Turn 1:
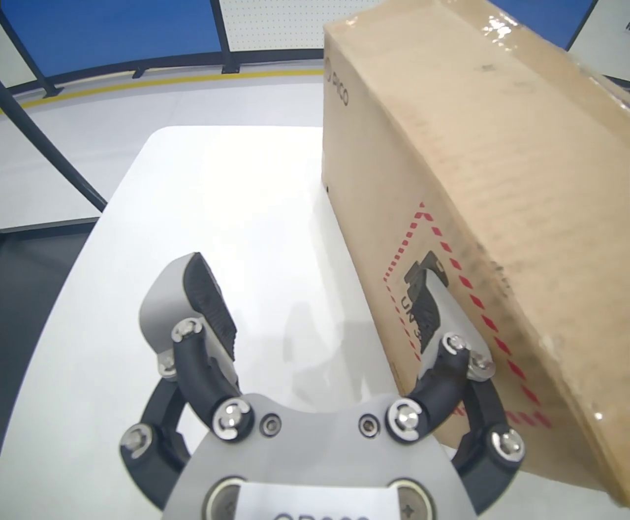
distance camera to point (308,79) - 5.7 feet
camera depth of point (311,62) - 6.1 feet
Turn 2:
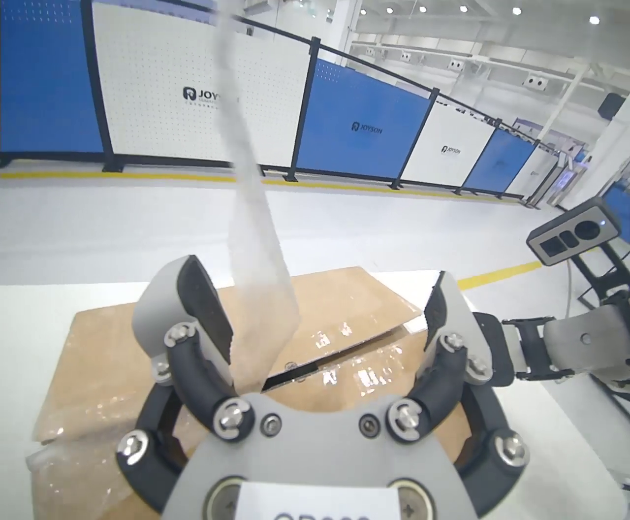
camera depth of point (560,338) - 0.6 feet
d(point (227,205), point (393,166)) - 6.8 feet
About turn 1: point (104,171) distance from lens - 4.0 feet
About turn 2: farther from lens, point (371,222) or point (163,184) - point (371,222)
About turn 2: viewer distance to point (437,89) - 7.8 feet
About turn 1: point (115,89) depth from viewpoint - 5.3 feet
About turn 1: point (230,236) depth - 0.9 feet
